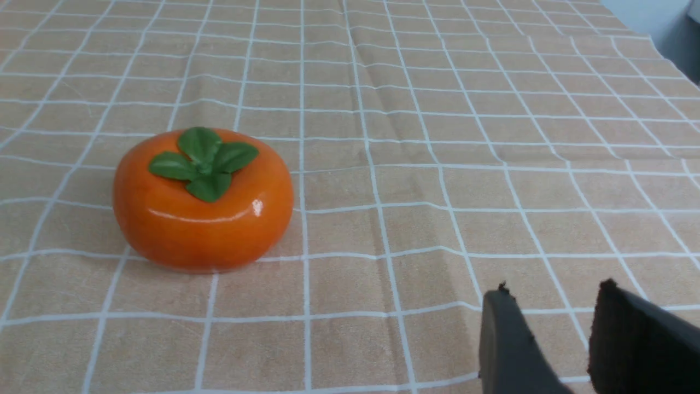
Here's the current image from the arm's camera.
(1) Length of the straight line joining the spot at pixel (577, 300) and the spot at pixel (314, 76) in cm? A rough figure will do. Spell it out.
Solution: Twenty-eight centimetres
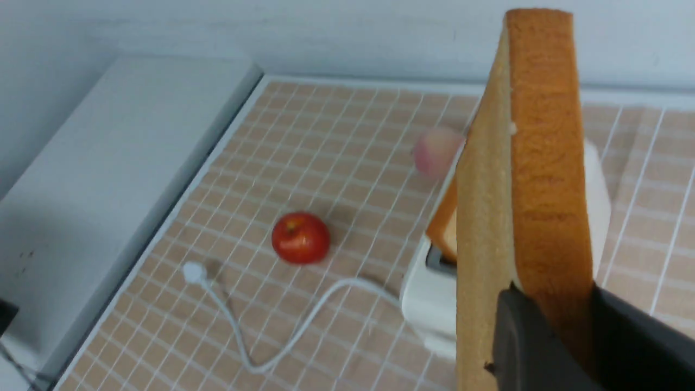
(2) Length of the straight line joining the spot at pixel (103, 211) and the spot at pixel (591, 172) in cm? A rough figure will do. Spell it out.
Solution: One hundred centimetres
